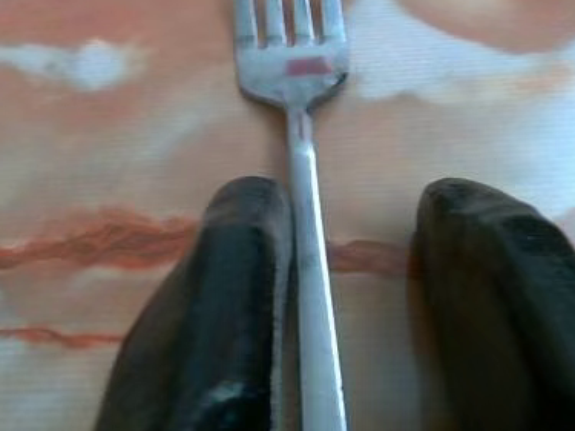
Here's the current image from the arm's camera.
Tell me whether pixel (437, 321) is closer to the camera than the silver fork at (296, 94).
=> yes
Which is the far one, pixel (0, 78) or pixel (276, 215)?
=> pixel (0, 78)
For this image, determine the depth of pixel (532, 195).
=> approximately 10.7 centimetres
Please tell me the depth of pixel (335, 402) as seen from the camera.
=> approximately 8.9 centimetres
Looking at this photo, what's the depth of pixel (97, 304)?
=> approximately 9.8 centimetres
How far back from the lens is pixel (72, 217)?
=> approximately 10.9 centimetres
